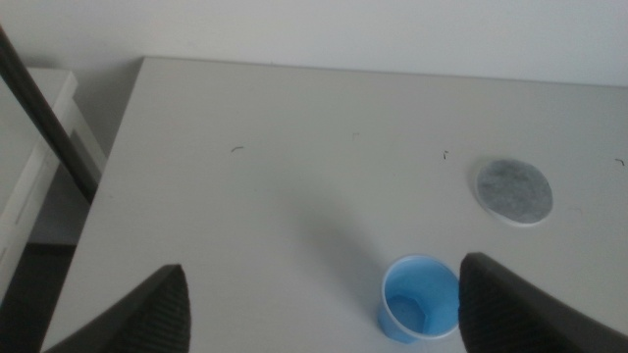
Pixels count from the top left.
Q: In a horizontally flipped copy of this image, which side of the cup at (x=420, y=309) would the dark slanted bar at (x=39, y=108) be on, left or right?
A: right
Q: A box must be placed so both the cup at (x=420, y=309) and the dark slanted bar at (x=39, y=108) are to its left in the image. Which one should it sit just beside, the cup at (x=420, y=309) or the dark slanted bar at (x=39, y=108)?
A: the cup
